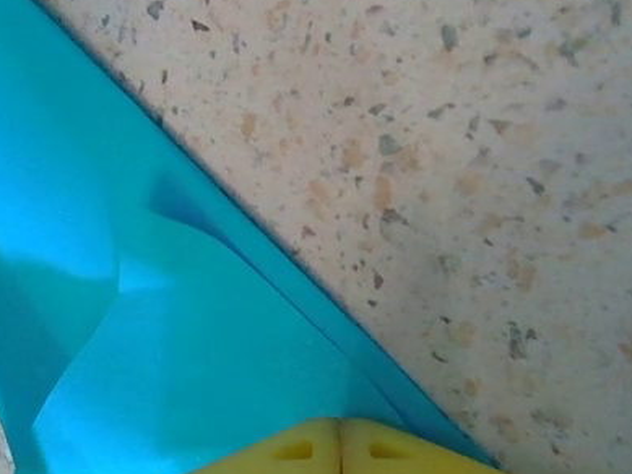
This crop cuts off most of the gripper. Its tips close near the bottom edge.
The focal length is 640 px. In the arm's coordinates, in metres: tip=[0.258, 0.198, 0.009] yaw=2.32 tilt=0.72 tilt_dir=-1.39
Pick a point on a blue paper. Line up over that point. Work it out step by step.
Blue paper: pixel (142, 331)
Where the gripper would land: (351, 446)
Gap right in the image ≈ -0.046 m
Gap up in the image ≈ 0.010 m
Image right, in the arm's axes = (cos(yaw), sin(yaw)) = (cos(2.32), sin(2.32)) = (-0.681, 0.732)
Image up, in the arm's axes = (-sin(yaw), cos(yaw)) = (-0.732, -0.681)
Move = gap right × image right + gap up × image up = -0.046 × (-0.681, 0.732) + 0.010 × (-0.732, -0.681) = (0.024, -0.040) m
Goal = tip + move = (0.258, 0.198) + (0.024, -0.040) = (0.282, 0.158) m
Distance to move = √(0.024² + (-0.040)²) = 0.047 m
Lined up to begin with (within 0.02 m)? 0.047 ≥ 0.02, so no
